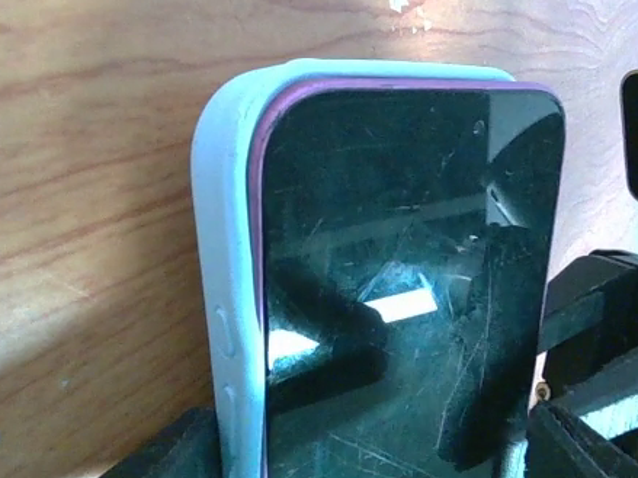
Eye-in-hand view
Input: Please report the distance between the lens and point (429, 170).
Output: 0.088 m
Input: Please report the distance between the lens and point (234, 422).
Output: 0.084 m
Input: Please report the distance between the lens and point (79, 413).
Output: 0.080 m
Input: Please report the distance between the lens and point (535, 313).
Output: 0.118 m
